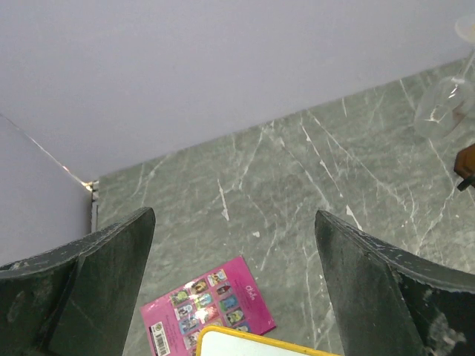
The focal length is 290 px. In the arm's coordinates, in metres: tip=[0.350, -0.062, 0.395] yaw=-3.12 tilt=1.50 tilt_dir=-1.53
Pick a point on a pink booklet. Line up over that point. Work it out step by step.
Pink booklet: pixel (223, 297)
Spot straight below the gripper: (283, 332)
Error right in the picture ≈ -0.096 m
Error up in the picture ≈ 0.055 m
Picture right, in the arm's axes = (cos(yaw), sin(yaw)) = (cos(-3.12), sin(-3.12)) = (-1.000, -0.022)
Picture up, in the arm's axes = (-sin(yaw), cos(yaw)) = (0.022, -1.000)
Move = error right · picture right + error up · picture up = -0.096 · (-1.000, -0.022) + 0.055 · (0.022, -1.000) = (0.097, -0.053) m
Goal = tip + move = (0.350, -0.062) + (0.097, -0.053) = (0.447, -0.115) m
Distance to move = √(0.097² + (-0.053)²) = 0.111 m
Already lined up (within 0.02 m)? 0.111 ≥ 0.02, so no
